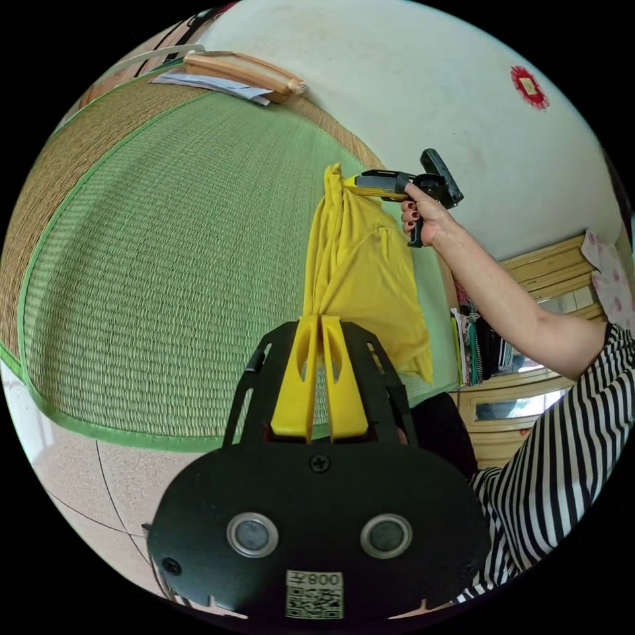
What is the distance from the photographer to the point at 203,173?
0.188 meters

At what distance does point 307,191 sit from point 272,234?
0.172m

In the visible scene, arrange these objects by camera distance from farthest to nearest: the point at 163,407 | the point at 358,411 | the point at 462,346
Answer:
1. the point at 462,346
2. the point at 163,407
3. the point at 358,411

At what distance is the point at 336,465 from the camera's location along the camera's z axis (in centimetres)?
4.6

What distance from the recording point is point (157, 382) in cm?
12.8

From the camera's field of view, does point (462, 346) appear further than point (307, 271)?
Yes

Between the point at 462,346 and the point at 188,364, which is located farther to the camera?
the point at 462,346

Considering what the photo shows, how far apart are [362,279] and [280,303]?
0.167 metres

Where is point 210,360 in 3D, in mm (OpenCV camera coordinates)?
(-110, 36, 169)

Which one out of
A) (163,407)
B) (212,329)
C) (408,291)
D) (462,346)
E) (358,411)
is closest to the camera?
(358,411)

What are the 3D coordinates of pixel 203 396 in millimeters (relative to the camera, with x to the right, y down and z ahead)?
(-114, 71, 155)

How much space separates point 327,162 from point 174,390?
2.089 ft

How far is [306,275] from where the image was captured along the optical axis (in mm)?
279

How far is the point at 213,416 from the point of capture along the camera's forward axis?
6.12 inches

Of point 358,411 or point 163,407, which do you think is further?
point 163,407

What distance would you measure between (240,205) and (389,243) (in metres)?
0.386

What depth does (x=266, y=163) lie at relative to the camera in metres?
0.278

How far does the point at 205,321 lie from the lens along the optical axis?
0.570 feet

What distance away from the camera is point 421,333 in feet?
1.537

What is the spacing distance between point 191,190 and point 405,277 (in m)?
0.521

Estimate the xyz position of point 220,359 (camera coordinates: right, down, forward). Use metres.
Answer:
(-0.103, 0.037, 0.177)

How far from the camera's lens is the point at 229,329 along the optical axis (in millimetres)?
191

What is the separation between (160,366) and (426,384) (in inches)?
24.33
